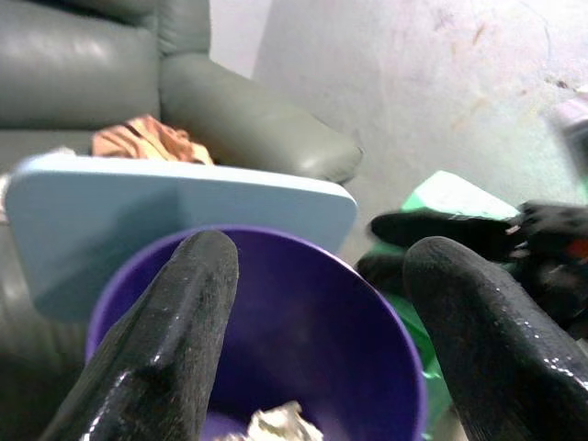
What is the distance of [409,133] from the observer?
3.272ft

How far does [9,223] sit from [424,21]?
0.98m

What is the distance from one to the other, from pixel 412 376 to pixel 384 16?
38.26 inches

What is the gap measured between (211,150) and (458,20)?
25.91 inches

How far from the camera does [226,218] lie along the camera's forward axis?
1.342ft

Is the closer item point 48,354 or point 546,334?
point 546,334

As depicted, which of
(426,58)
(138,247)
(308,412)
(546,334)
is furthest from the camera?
(426,58)

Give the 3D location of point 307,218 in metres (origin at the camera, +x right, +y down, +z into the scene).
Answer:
(0.011, 0.000, 0.459)

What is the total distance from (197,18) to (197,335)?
1036 mm

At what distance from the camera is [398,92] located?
1.01m

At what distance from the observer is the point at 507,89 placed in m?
0.83

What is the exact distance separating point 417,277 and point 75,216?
0.33 m

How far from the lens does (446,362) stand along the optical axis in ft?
0.27

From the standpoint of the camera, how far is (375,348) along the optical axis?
1.291 feet

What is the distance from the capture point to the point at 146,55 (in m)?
0.85

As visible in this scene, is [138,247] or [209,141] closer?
[138,247]

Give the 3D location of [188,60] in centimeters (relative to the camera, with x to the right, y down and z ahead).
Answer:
(-26.7, -38.4, 90.5)

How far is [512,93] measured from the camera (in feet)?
2.71

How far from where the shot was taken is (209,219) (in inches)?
15.74

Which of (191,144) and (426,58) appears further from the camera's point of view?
(426,58)

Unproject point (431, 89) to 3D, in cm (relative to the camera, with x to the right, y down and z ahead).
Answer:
(33.6, -32.6, 94.5)

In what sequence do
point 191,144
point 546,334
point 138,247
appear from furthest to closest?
point 191,144 > point 138,247 > point 546,334

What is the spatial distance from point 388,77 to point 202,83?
0.50m
